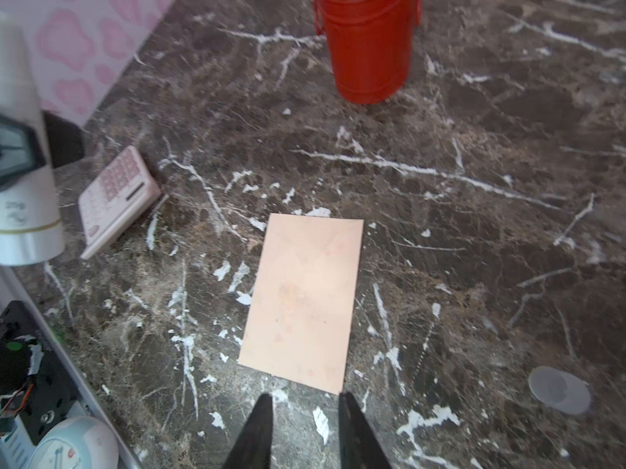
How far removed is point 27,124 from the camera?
101mm

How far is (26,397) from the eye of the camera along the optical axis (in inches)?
12.39

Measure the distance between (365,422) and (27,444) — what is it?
47.6 cm

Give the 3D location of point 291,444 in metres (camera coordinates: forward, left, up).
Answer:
(0.245, 0.021, -0.184)

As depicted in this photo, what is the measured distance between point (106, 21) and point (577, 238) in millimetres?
781

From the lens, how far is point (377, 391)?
240 mm

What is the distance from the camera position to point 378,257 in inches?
10.71

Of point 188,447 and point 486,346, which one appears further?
point 188,447

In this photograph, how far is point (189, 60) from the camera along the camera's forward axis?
43.9 centimetres

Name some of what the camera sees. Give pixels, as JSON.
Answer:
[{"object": "clear cap", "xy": [558, 390]}]

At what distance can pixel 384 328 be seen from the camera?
25.2cm

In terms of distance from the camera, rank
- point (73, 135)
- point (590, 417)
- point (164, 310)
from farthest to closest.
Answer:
point (164, 310) > point (590, 417) > point (73, 135)

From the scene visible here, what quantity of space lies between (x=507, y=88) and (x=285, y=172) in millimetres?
254

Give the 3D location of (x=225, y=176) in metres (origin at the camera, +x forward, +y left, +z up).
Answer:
(0.351, 0.119, 0.074)

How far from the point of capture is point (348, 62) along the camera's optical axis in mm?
280

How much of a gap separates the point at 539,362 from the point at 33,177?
13.43 inches

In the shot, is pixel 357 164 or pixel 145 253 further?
pixel 145 253

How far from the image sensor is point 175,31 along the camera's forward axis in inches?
18.55
